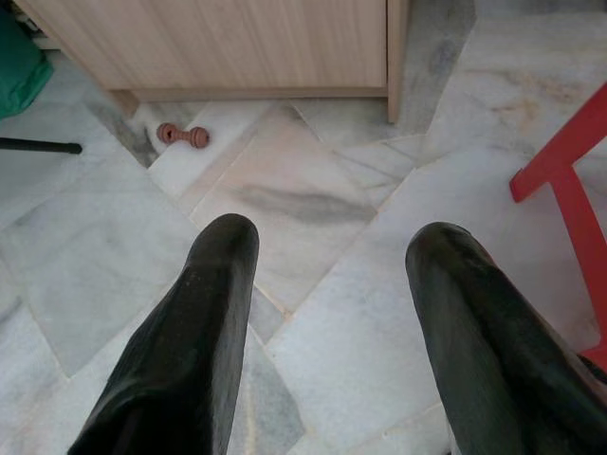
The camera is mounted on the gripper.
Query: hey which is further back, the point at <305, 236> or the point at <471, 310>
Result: Depth comparison of the point at <305, 236> and the point at <471, 310>: the farther is the point at <305, 236>.
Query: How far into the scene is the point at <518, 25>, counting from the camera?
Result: In this image, the depth of the point at <518, 25> is roughly 78.1cm.
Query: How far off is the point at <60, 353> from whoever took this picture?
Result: The distance from the camera to the point at <60, 353> comes out to 68.2cm.
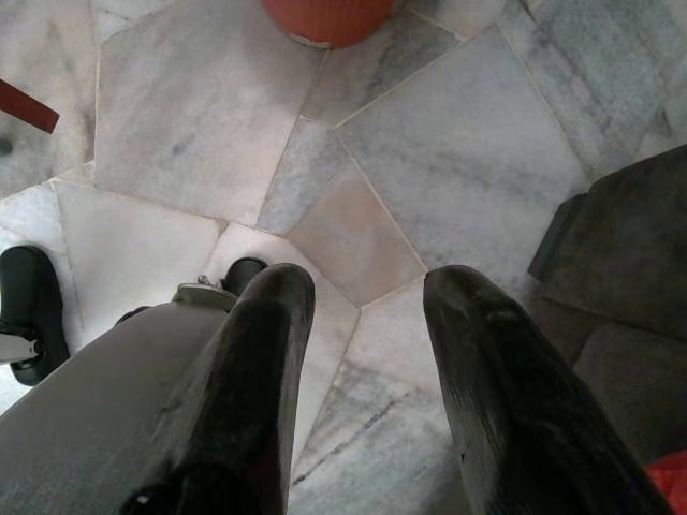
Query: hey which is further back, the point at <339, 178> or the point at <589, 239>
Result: Depth comparison of the point at <339, 178> and the point at <589, 239>: the farther is the point at <339, 178>.
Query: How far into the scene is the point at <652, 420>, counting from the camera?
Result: In this image, the depth of the point at <652, 420> is roughly 35.9cm.
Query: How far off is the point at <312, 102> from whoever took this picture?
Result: The distance from the camera to the point at <312, 102> comes out to 63.0cm.
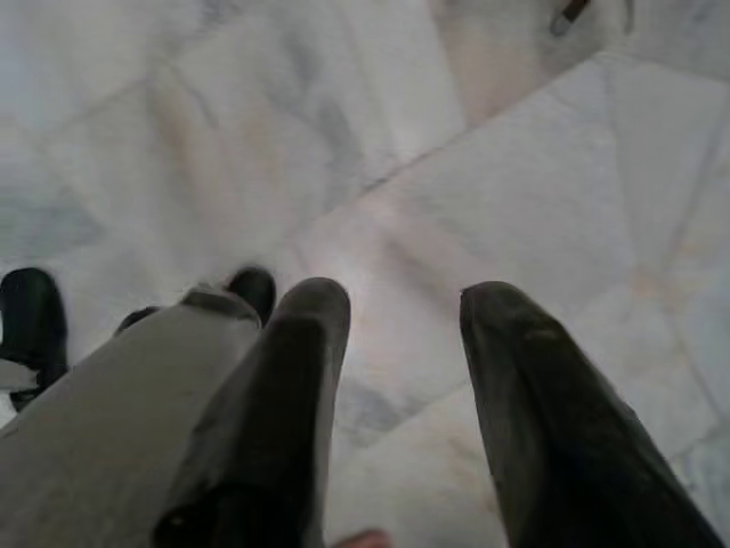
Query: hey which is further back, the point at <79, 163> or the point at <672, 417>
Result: Depth comparison of the point at <79, 163> and the point at <672, 417>: the farther is the point at <672, 417>.
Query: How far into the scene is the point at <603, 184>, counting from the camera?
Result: In this image, the depth of the point at <603, 184> is roughly 69.3cm.
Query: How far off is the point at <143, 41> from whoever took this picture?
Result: The distance from the camera to the point at <143, 41> comes out to 60.2cm.
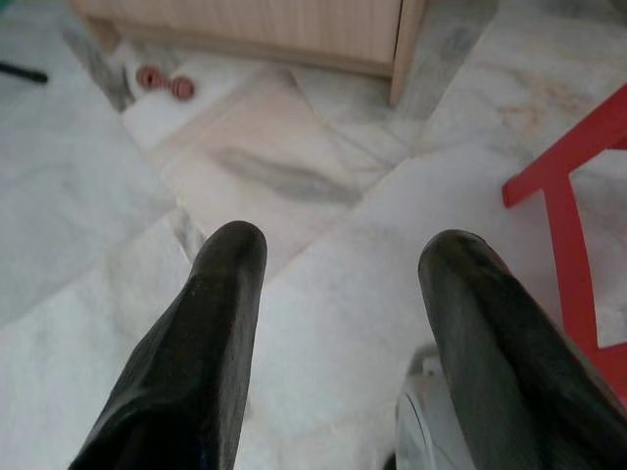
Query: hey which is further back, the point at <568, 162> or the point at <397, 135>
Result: Depth comparison of the point at <568, 162> and the point at <397, 135>: the farther is the point at <397, 135>.
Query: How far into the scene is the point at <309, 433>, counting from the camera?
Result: In this image, the depth of the point at <309, 433> is roughly 51.7cm.
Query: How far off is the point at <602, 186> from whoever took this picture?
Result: The distance from the camera to the point at <602, 186> comes out to 59.9cm.
